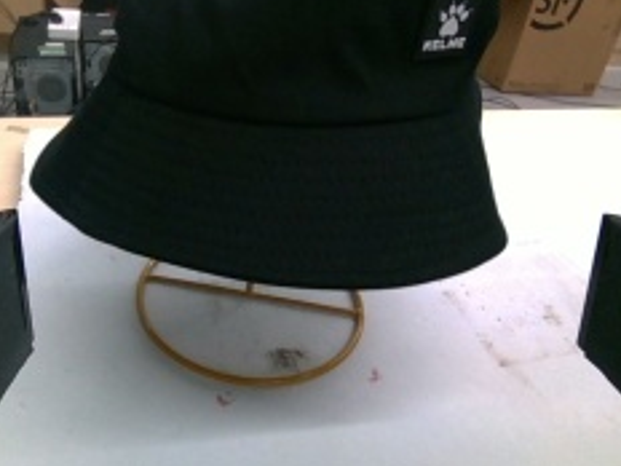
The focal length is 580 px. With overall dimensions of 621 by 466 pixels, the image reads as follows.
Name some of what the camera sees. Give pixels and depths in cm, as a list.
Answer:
- brim (269, 242): 23.1 cm

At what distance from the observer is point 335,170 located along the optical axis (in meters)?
0.24

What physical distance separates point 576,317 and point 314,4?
0.34 metres

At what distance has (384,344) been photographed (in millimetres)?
404

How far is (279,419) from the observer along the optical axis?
1.115 feet

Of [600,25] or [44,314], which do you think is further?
[600,25]

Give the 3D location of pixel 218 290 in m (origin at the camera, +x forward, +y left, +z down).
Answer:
(0.417, 0.067, 0.041)

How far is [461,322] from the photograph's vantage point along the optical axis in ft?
1.43

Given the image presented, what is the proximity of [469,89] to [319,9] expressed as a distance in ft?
0.31

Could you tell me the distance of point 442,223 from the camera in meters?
0.25

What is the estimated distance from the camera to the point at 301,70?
23.3cm

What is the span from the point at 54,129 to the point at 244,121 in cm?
43.9

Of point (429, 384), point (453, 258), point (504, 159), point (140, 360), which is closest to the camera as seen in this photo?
point (453, 258)

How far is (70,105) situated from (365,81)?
1533mm

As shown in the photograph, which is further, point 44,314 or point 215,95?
point 44,314

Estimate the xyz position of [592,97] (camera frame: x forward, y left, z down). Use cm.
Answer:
(297.3, -137.2, -66.8)

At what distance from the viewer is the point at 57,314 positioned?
1.223 feet

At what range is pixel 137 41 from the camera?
0.23m
